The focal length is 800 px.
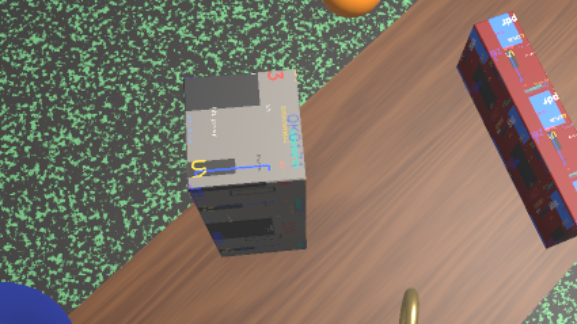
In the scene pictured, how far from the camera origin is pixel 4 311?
0.67m

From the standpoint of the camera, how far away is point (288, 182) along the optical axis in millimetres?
498

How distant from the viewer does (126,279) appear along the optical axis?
2.245 feet

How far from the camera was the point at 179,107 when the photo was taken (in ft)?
2.40

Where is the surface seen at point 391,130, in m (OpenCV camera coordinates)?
(0.094, -0.029, 0.721)

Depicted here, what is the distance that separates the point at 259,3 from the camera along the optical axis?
30.13 inches

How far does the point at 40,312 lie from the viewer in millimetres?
665

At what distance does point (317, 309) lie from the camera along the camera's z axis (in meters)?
0.67

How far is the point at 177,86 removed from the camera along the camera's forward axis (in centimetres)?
74.0

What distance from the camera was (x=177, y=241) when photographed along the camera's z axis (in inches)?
27.30
